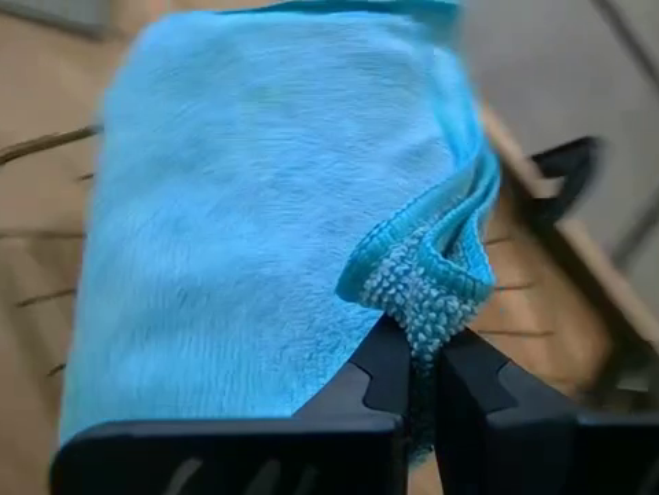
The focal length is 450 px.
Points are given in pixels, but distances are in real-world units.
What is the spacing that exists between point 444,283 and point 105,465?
2.58 inches

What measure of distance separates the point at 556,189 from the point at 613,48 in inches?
59.24

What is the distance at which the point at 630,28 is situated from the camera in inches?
58.43

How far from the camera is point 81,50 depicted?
1.002ft

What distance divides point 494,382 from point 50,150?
31.7 centimetres

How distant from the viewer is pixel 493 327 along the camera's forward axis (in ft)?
1.186

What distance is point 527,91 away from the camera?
137.2 cm

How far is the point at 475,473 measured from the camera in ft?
0.204

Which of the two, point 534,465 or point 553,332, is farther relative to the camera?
point 553,332

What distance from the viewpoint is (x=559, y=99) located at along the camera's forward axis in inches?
55.00

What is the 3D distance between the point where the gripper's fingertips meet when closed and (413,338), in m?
0.023

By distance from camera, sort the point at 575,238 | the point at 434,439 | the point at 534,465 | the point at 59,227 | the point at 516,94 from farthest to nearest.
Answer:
the point at 516,94
the point at 575,238
the point at 59,227
the point at 434,439
the point at 534,465

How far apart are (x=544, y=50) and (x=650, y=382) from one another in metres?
1.333

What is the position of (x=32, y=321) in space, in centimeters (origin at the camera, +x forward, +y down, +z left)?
(28.9, 4.5, 18.0)

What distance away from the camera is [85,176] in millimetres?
301

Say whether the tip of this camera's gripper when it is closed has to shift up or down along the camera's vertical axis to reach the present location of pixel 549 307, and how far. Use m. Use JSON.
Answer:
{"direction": "down", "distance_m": 0.034}

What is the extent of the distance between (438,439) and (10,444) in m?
0.300

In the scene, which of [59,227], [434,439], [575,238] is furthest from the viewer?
[575,238]

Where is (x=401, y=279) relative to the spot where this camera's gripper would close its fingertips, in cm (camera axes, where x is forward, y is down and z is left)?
(-1.7, -1.2, 0.6)

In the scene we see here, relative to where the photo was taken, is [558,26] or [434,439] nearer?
[434,439]

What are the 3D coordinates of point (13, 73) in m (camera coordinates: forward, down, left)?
(0.296, -0.108, 0.196)

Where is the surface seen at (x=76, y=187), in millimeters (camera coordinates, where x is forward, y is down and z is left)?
(299, -38, 160)

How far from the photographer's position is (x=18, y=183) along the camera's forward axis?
29.2 centimetres

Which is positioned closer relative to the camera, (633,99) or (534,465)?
(534,465)

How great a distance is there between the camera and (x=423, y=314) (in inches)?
3.42

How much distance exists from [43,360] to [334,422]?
1.022 feet

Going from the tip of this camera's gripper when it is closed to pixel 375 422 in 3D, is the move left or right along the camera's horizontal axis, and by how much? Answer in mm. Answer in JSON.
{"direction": "left", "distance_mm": 17}
